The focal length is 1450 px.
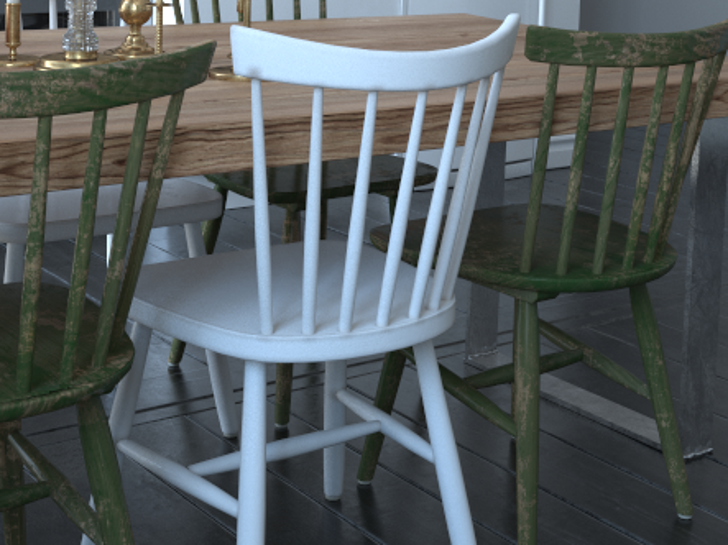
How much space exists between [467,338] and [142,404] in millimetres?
708

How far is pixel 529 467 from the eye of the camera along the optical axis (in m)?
2.23

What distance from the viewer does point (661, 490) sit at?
8.39 feet

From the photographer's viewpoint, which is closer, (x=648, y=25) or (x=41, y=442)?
(x=41, y=442)

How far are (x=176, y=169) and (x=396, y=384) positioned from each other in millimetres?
844

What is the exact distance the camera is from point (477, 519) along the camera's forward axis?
2425 mm

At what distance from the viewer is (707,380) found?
2.67 m

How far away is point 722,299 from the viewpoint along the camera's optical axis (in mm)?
3656

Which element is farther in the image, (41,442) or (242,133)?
(41,442)

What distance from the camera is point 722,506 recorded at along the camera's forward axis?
250 cm

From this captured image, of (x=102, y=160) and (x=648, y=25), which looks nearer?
(x=102, y=160)

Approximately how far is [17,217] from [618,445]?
1157mm

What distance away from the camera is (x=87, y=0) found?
2166 millimetres

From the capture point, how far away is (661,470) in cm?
264

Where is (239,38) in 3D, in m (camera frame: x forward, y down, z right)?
(1.70, -0.28, -0.15)

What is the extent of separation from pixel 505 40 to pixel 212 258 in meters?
0.60

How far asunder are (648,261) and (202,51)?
896 mm

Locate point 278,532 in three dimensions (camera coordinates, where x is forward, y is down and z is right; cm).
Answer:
(236, 40, -13)

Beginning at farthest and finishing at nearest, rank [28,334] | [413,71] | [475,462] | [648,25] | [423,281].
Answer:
1. [648,25]
2. [475,462]
3. [423,281]
4. [413,71]
5. [28,334]

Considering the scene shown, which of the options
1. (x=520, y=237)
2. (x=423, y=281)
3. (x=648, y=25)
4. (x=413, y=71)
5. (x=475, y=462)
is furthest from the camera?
(x=648, y=25)

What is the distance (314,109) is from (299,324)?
12.5 inches

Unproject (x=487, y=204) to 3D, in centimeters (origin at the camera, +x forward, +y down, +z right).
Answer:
(307, -14, 26)

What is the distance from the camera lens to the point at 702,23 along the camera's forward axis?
6430 millimetres
